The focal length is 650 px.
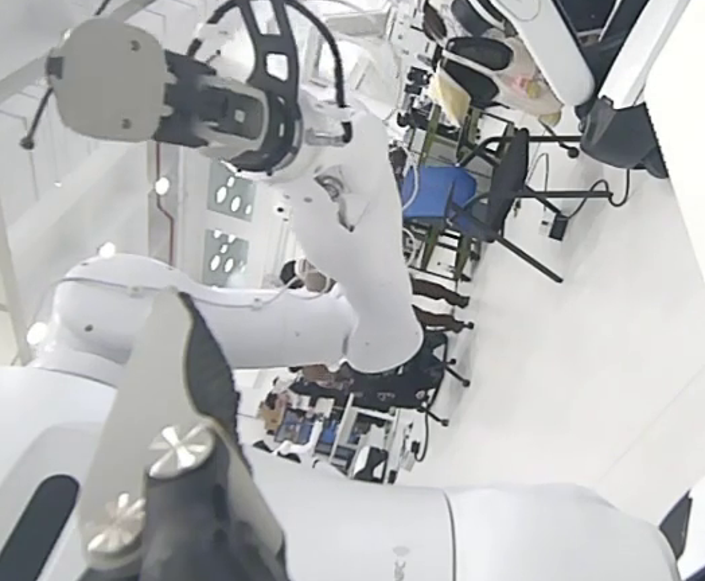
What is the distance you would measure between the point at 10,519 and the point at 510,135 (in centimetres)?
274.0

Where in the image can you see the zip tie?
(41, 110)

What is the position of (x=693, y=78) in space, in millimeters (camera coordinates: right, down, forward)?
(303, -188, 467)

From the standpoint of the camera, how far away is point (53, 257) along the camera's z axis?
547.4 cm

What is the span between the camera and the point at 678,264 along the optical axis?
1.728 metres

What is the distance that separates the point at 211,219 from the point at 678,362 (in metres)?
5.045

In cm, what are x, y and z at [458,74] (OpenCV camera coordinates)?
(52.5, -99.8, 271.4)

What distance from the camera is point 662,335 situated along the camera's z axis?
5.666 ft

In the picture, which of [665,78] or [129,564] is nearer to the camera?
[129,564]

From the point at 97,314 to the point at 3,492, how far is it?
0.202 m

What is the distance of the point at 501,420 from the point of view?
3.201 metres

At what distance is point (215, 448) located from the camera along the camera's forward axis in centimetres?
8.8

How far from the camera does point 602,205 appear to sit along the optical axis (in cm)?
251.5

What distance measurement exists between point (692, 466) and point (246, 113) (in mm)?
1500

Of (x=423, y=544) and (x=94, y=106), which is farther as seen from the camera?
(x=423, y=544)

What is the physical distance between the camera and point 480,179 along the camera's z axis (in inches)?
122.85

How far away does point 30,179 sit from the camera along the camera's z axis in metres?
5.028

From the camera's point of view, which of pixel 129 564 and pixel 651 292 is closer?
pixel 129 564
